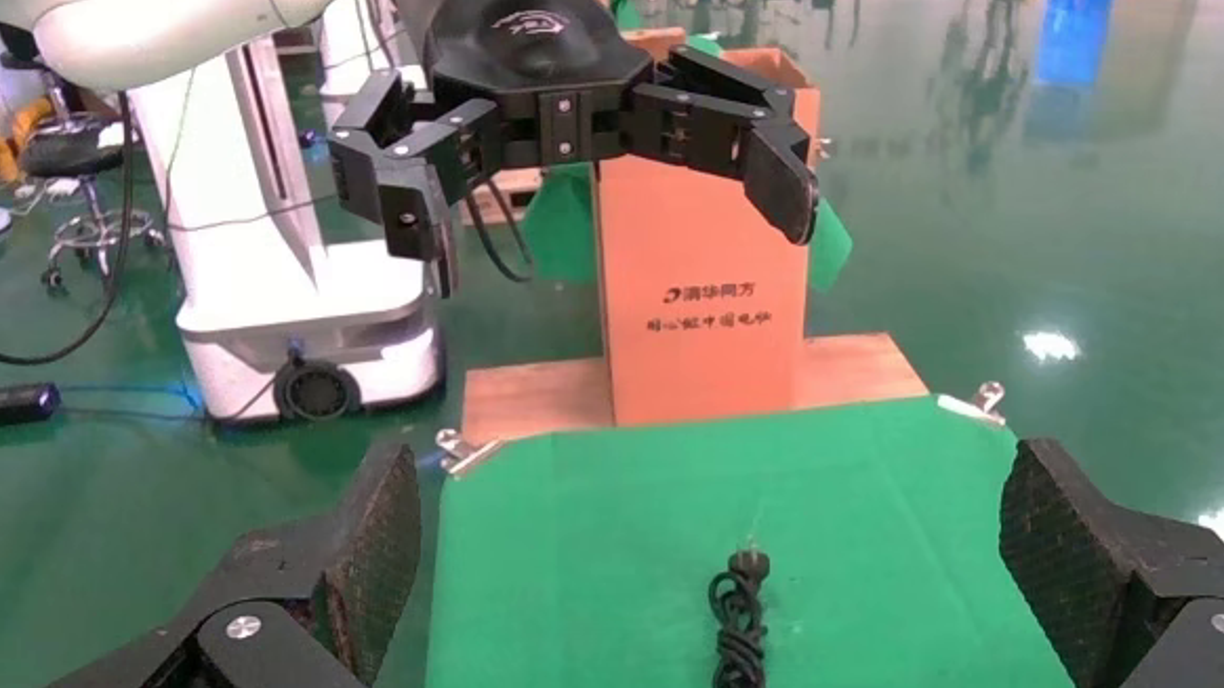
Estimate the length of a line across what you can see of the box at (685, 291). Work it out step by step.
Physical span ≈ 34.9 cm
Edges: (602, 291), (804, 291)
Apparent span = 804 - 602 = 202 px
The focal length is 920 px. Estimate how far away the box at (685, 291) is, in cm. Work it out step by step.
Depth = focal length · physical span / apparent span = 920 · 34.9 / 202 = 159.0 cm
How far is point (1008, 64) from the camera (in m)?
3.720
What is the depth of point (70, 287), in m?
2.750
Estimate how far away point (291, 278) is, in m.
1.957
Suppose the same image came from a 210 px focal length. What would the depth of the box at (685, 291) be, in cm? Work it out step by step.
Depth = focal length · physical span / apparent span = 210 · 34.9 / 202 = 36.3 cm
